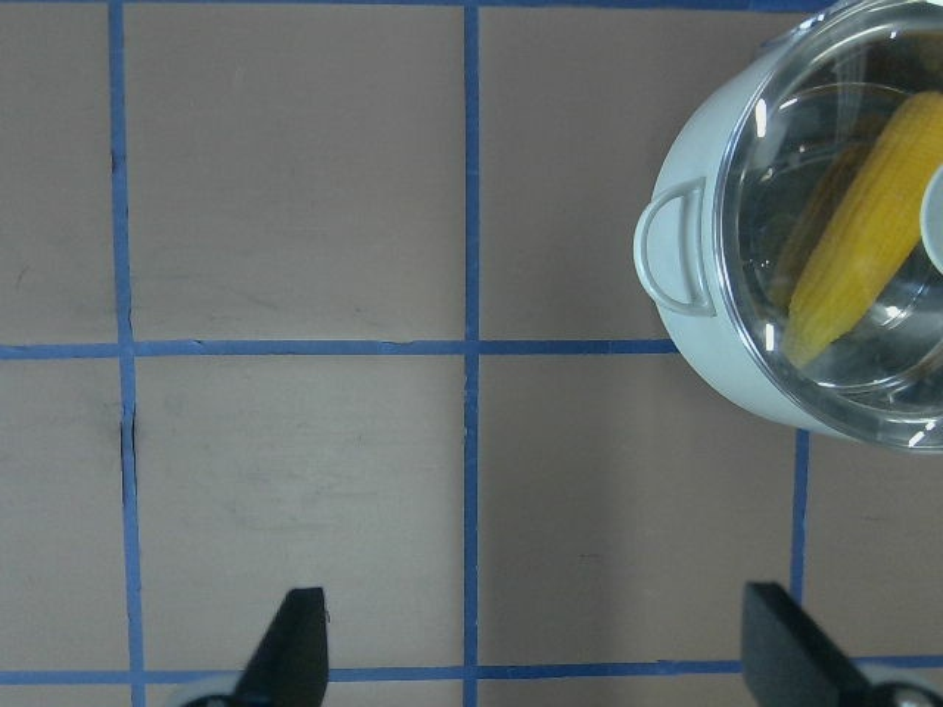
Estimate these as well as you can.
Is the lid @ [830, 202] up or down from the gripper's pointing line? In the gripper frame, the vertical direction toward the lid @ [830, 202] is up.
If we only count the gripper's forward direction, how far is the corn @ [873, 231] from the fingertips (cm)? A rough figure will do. That'd be 24 centimetres.
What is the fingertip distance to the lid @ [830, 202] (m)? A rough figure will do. The gap is 0.37 metres.
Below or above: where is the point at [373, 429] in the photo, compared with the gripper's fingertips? In the photo, the point at [373, 429] is above the gripper's fingertips.
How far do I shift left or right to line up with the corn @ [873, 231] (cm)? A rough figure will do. 22 centimetres to the right to line up with the corn @ [873, 231].
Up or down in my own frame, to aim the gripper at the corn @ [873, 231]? In the tool frame, the vertical direction toward the corn @ [873, 231] is up.
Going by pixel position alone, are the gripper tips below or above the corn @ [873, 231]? The gripper tips appear below the corn @ [873, 231] in the camera image.
